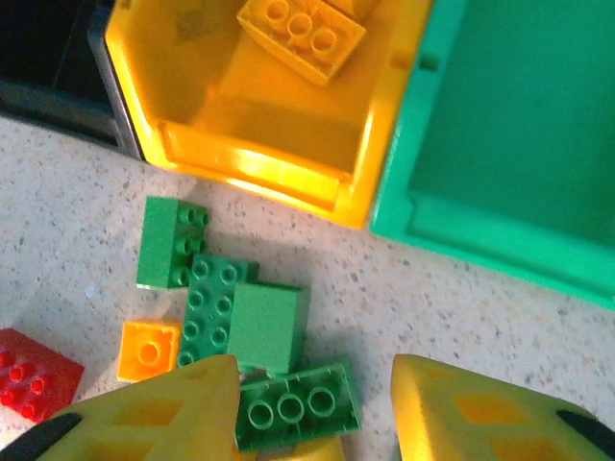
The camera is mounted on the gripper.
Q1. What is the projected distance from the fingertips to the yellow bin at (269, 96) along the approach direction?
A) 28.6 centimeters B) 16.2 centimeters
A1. B

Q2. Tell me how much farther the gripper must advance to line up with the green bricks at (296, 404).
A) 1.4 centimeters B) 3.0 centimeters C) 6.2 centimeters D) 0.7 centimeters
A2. C

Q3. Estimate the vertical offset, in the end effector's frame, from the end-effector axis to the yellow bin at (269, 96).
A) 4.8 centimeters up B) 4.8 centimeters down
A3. A

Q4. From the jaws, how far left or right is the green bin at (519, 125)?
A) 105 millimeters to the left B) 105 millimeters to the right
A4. B

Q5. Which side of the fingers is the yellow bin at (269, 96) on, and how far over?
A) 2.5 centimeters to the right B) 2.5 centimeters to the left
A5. B

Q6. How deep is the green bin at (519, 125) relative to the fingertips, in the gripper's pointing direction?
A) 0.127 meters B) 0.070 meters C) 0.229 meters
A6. A

